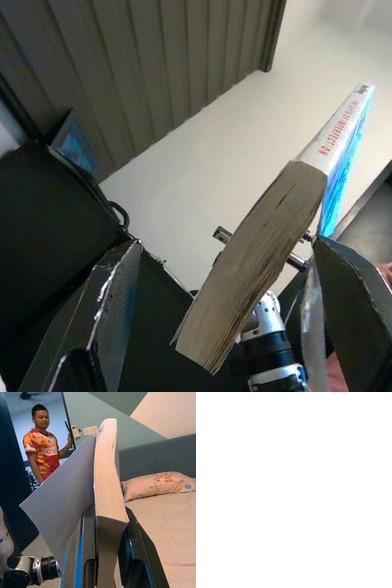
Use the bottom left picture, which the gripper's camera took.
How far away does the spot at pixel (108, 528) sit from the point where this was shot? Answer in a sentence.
Along the camera's viewing axis, the spot at pixel (108, 528) is 0.074 metres out.
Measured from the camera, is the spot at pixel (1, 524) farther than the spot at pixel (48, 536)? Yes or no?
Yes.
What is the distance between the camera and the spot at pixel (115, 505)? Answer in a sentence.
The camera is separated from the spot at pixel (115, 505) by 0.076 metres.
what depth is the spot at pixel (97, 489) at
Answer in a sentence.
The distance from the camera to the spot at pixel (97, 489) is 0.083 metres.
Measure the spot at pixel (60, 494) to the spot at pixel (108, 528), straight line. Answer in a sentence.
Measured in 3D, the distance from the spot at pixel (60, 494) to the spot at pixel (108, 528) is 0.038 metres.
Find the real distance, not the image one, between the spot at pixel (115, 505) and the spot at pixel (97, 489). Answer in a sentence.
As the crow flies, the spot at pixel (115, 505) to the spot at pixel (97, 489) is 0.013 metres.
